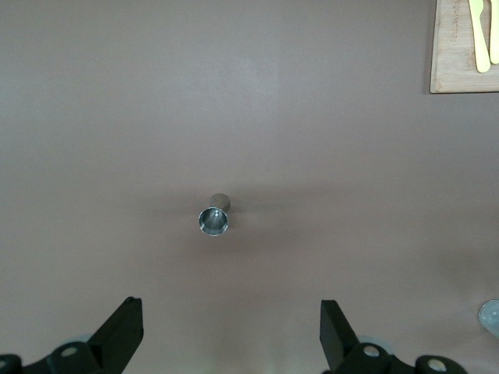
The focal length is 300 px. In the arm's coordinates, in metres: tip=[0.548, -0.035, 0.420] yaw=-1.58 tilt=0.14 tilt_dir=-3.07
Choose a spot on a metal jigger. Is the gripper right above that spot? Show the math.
Metal jigger: at (214, 221)
Where the gripper would land: (244, 171)
Error right in the picture ~ -0.050 m
Error up in the picture ~ -0.066 m
Picture right, in the arm's axes = (cos(yaw), sin(yaw)) = (cos(-1.58), sin(-1.58)) = (-0.009, -1.000)
Picture up, in the arm's axes = (-sin(yaw), cos(yaw)) = (1.000, -0.009)
Move = error right * picture right + error up * picture up = -0.050 * (-0.009, -1.000) + (-0.066) * (1.000, -0.009) = (-0.066, 0.051) m
Target = tip + move = (0.548, -0.035) + (-0.066, 0.051) = (0.482, 0.016) m
Length of the move = sqrt((-0.066)**2 + 0.051**2) = 0.083 m
Lined up (within 0.02 m)? 0.083 >= 0.02, so no
